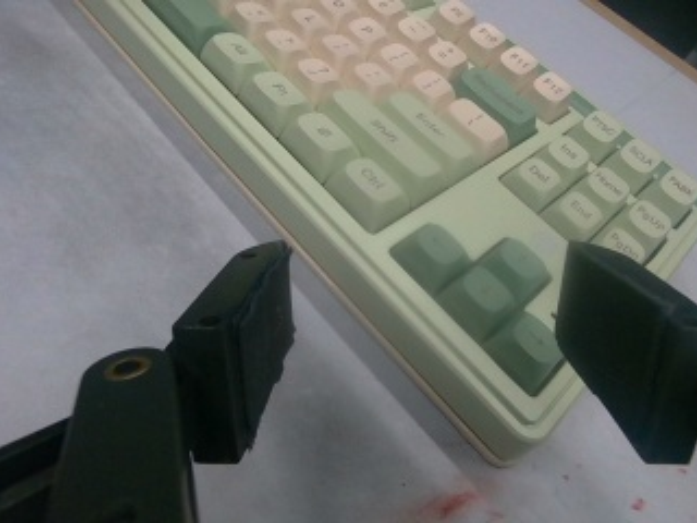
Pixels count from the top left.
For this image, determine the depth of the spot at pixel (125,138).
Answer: Around 170 millimetres.
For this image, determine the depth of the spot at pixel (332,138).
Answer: Around 153 millimetres.
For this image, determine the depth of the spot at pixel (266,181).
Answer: Around 153 millimetres.
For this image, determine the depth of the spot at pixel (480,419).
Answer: Around 125 millimetres.
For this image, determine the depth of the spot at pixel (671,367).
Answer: Around 67 millimetres.
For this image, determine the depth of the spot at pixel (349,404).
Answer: Around 133 millimetres.
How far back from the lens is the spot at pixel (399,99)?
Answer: Around 171 millimetres.
